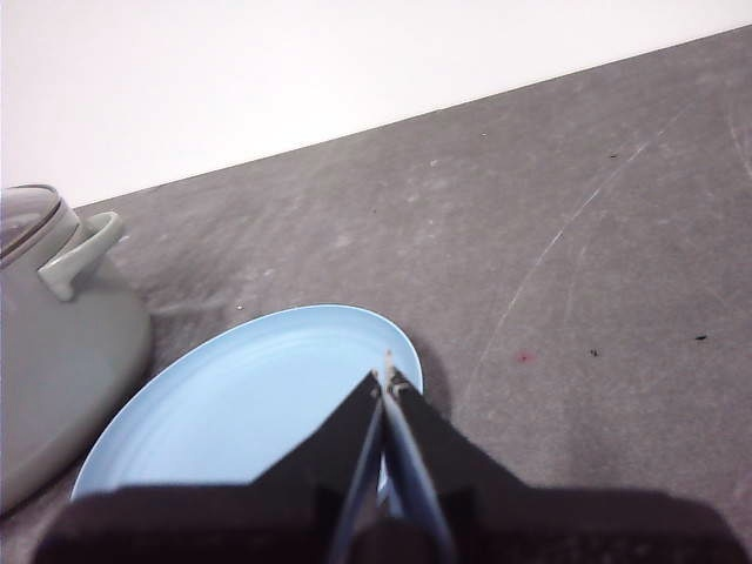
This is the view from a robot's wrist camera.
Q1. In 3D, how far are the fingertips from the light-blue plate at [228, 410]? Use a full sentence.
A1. The separation between the fingertips and the light-blue plate at [228, 410] measures 22.8 centimeters.

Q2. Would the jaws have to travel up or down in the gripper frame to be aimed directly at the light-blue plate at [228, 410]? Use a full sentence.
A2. For pointing at the light-blue plate at [228, 410], the required vertical shift in the gripper's frame is down.

